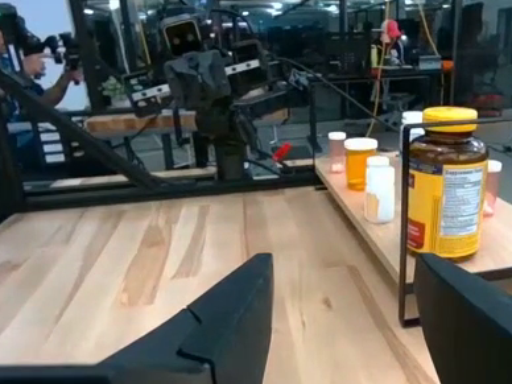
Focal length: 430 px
I'd like the distance from the camera to the white bottle at <379, 194>. Measure in centimeters.
=> Around 48 cm.
Estimate the left/right move needed to align the gripper with the white bottle at <379, 194>. Measure in centimeters.
=> Something like 6 cm right.
